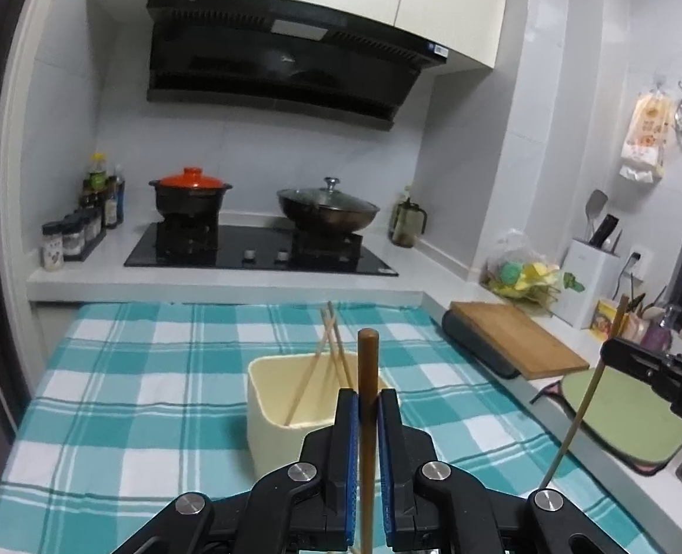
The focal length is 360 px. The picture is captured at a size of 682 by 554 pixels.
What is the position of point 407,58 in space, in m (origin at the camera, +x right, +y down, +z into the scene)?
(0.201, -0.709, 1.008)

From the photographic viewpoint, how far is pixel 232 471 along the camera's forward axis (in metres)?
0.394

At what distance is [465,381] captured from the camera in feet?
2.248

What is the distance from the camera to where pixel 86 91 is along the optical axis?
805mm

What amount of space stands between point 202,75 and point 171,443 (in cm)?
104.1

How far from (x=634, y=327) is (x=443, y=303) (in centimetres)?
57.6

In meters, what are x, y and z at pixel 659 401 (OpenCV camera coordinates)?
(0.711, 0.262, 0.542)

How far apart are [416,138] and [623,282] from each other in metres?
0.965

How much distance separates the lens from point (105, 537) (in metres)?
0.251

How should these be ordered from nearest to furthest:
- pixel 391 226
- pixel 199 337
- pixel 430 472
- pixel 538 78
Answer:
pixel 430 472 → pixel 199 337 → pixel 538 78 → pixel 391 226

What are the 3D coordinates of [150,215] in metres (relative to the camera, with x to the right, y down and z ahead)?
(-0.697, -0.236, 1.188)

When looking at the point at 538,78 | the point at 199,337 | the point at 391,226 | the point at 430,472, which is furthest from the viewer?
the point at 391,226

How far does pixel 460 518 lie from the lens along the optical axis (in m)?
0.057

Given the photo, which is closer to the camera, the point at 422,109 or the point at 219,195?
the point at 219,195

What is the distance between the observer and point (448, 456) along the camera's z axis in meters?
0.475

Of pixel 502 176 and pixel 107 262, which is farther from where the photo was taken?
pixel 502 176

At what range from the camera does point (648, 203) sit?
80.0cm

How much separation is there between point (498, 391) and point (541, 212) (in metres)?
0.694

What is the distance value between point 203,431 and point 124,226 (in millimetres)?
929

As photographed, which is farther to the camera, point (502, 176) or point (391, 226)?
point (391, 226)

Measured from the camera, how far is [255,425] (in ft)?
1.236

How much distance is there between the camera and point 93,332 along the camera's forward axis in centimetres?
59.3

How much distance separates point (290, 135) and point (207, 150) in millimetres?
304
